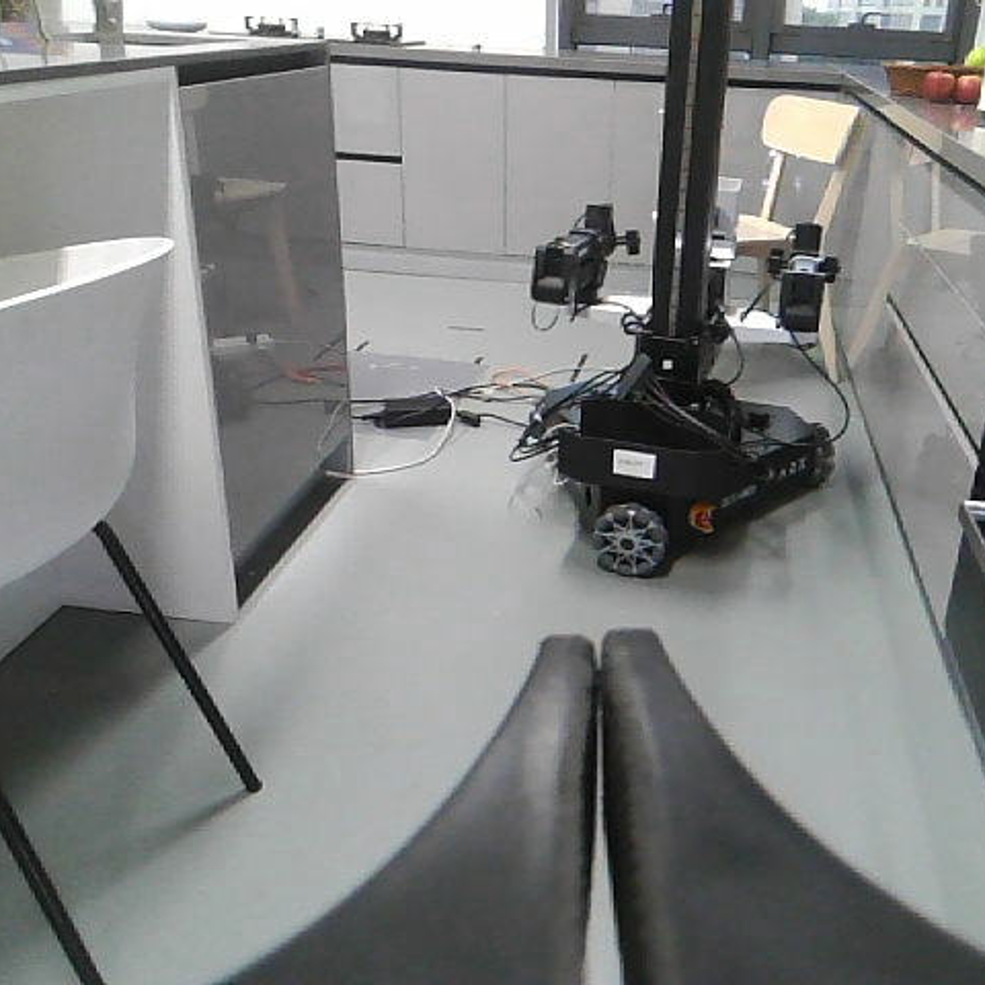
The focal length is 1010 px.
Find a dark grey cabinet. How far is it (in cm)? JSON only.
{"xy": [259, 308], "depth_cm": 176.9}
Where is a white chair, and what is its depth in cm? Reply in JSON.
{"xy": [56, 392], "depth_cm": 95.9}
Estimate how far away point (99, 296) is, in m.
0.95
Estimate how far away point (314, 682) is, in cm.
163.4
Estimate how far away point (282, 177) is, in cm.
182.1
